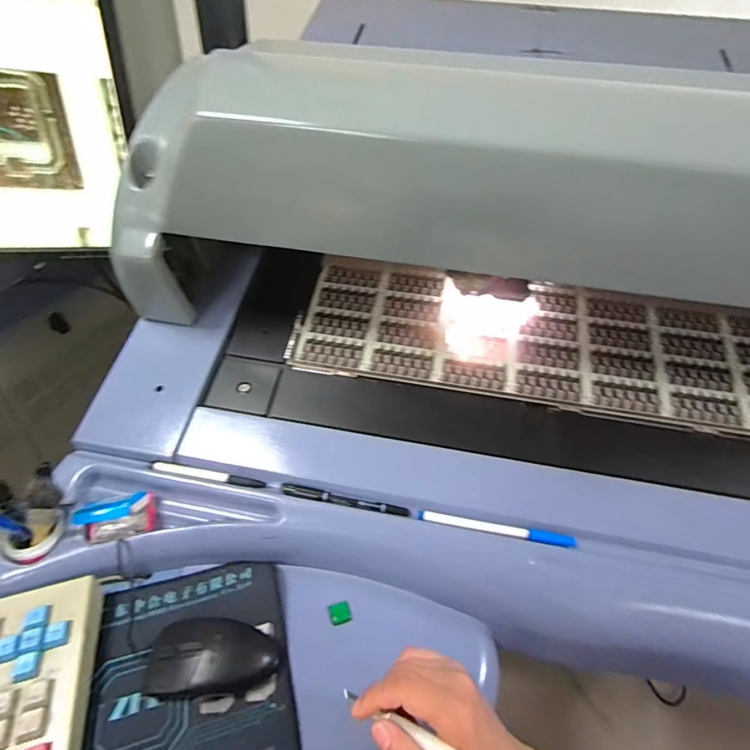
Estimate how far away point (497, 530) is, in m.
0.450
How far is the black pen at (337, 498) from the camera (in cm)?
47.0
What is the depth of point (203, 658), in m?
0.378
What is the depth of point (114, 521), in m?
0.435
